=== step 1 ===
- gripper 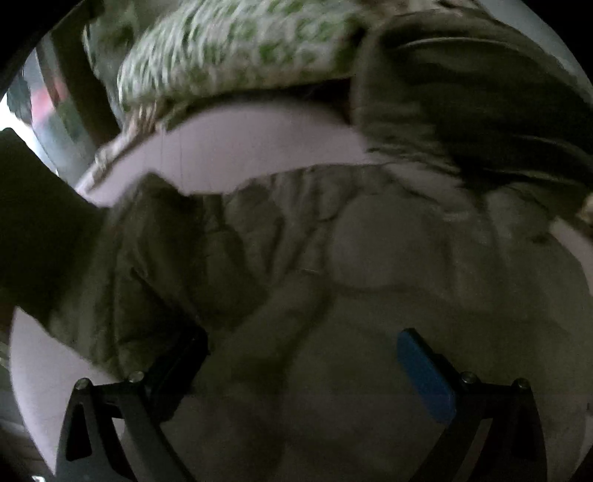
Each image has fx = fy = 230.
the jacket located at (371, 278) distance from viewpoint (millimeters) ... 155
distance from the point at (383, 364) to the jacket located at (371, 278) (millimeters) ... 60
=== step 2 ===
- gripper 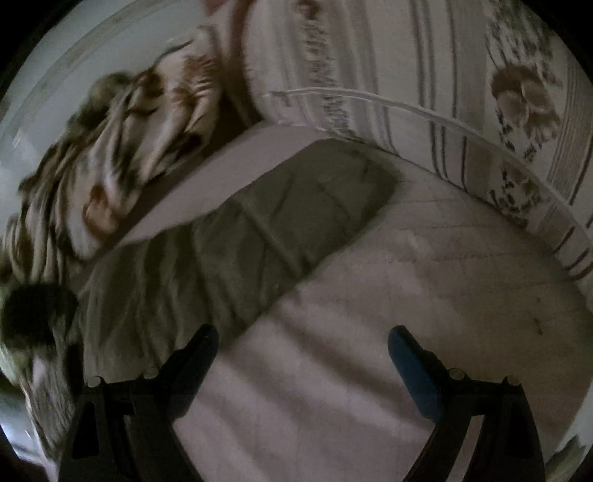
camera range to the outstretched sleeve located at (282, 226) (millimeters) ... 229
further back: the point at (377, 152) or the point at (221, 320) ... point at (377, 152)
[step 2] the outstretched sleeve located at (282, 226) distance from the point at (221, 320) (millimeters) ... 107
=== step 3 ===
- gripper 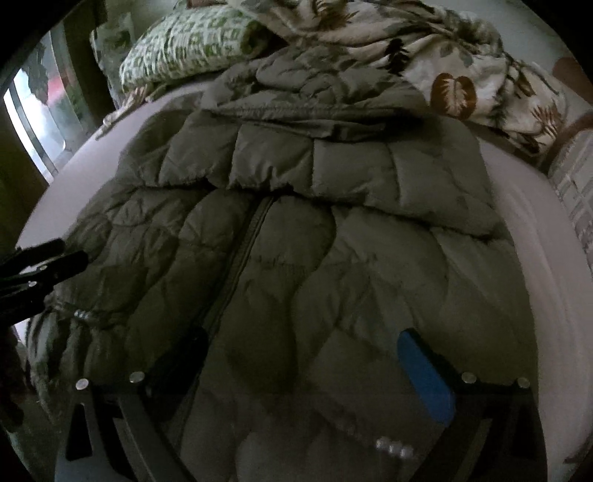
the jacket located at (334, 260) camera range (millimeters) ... 165
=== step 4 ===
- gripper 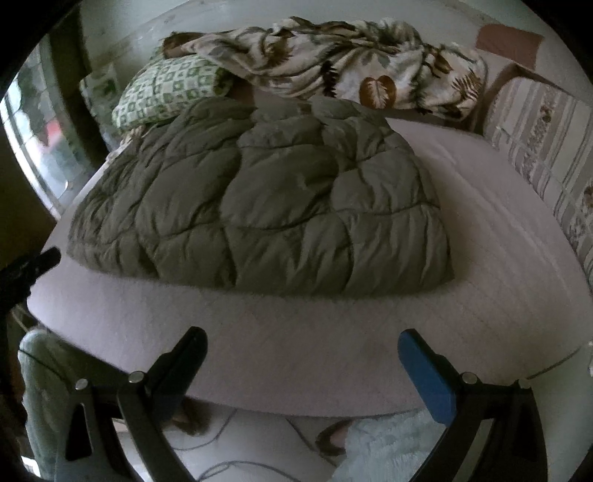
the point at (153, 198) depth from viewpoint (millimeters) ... 204
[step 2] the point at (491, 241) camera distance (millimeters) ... 158
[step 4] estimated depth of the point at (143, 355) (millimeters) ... 202
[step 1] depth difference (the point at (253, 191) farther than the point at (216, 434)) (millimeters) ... 107
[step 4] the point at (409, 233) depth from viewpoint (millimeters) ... 194
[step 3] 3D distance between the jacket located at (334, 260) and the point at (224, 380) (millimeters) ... 110
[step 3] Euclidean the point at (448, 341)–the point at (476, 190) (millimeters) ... 153
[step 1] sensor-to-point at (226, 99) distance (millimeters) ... 362
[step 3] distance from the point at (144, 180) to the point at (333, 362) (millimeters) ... 230
